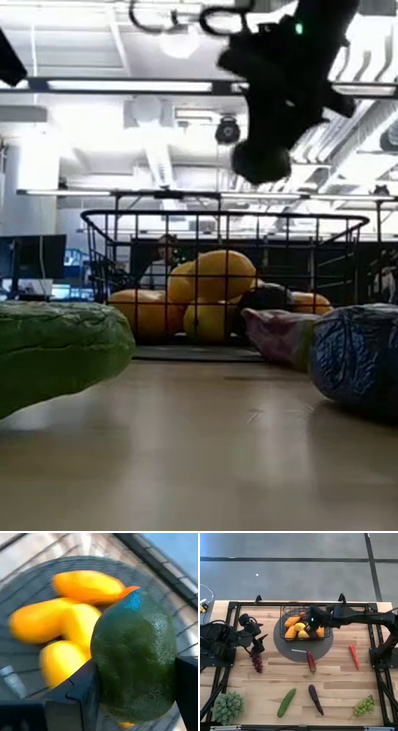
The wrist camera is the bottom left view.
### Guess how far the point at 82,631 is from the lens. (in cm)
About 23.3 cm.

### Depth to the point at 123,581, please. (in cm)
About 34.5 cm.

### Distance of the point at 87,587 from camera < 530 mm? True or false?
True.

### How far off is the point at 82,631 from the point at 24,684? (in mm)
About 140 mm.

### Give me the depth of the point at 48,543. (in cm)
About 36.6 cm.

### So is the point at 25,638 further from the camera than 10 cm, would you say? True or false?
True.

